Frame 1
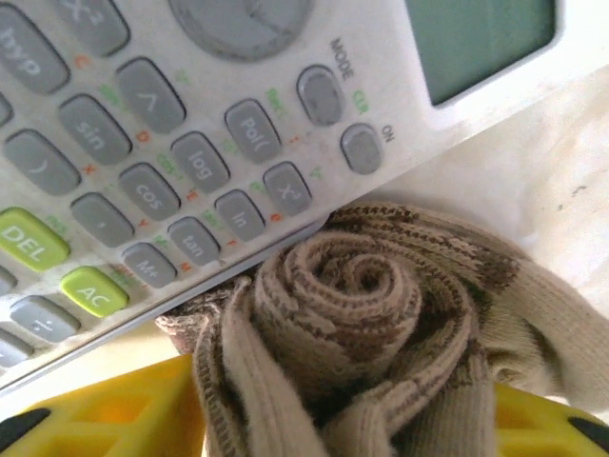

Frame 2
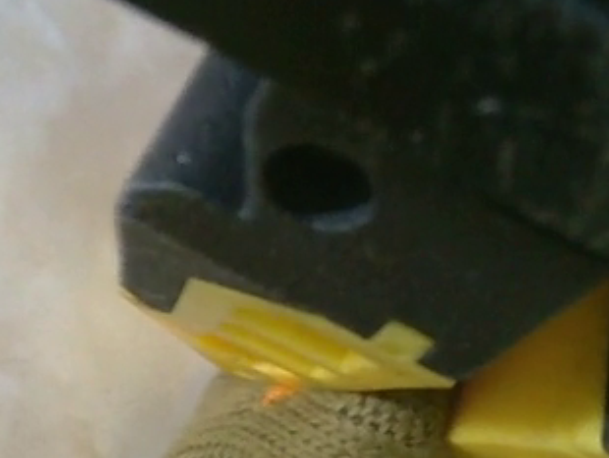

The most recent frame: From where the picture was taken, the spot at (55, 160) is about 11.8 cm away.
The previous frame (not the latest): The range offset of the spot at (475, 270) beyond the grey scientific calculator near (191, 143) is 2.7 cm.
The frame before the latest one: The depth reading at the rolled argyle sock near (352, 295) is 7.2 cm.
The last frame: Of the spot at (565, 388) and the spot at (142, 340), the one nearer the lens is the spot at (565, 388).
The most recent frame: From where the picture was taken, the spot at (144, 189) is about 4.7 cm away.
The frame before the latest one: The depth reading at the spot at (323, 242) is 7.6 cm.
